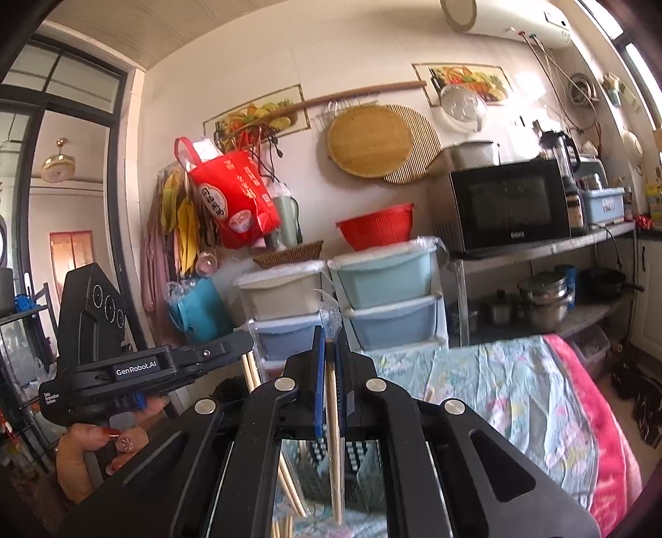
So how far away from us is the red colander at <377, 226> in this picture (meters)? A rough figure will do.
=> Looks like 0.77 meters.
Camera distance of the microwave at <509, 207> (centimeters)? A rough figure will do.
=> The microwave at <509, 207> sits about 61 centimeters away.
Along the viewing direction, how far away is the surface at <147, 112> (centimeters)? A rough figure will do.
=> The surface at <147, 112> sits about 120 centimeters away.
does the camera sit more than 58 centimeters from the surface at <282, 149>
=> Yep
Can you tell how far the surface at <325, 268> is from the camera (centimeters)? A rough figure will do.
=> It's about 84 centimeters away.
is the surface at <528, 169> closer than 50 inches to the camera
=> Yep
